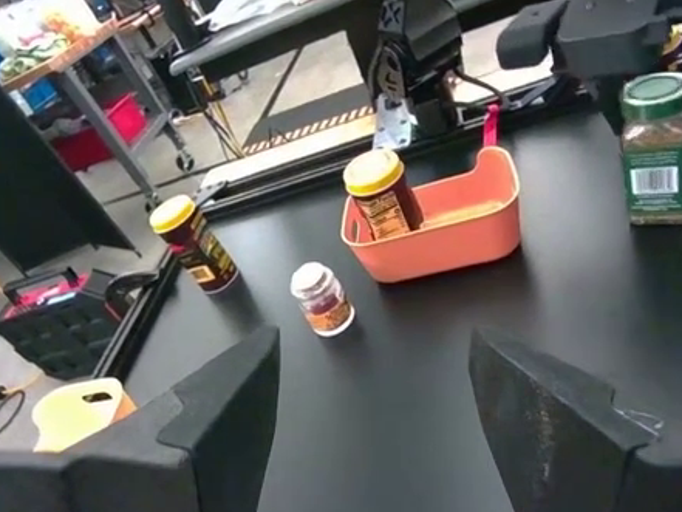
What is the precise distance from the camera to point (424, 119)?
0.61m

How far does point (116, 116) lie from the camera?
3.02 m

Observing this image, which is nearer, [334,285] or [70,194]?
[334,285]

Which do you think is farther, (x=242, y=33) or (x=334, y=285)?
(x=242, y=33)

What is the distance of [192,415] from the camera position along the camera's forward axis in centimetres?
6.5

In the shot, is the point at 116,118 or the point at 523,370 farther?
the point at 116,118

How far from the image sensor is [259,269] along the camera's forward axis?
57.4 cm

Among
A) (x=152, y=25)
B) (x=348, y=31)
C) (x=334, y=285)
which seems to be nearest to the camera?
(x=334, y=285)

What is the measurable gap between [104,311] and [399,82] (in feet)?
5.31

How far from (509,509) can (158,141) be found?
158.84 inches

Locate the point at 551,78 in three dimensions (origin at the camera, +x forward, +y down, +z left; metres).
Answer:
(0.576, -0.203, -0.240)

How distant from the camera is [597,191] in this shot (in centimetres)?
45.1

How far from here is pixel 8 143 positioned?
2.51 meters

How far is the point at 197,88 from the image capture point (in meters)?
1.12

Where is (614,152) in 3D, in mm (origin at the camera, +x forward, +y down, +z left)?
(483, -99, -262)

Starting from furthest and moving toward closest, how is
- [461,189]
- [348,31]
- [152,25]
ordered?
[152,25] > [348,31] > [461,189]

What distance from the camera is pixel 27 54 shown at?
102.05 inches

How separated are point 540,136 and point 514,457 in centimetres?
52.8

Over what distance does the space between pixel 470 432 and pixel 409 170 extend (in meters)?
0.35

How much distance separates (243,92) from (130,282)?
3951 mm

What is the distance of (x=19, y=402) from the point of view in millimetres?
2125

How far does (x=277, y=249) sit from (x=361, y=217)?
0.467 feet

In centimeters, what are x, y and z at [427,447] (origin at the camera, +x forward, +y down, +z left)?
(33.2, 12.7, -5.7)
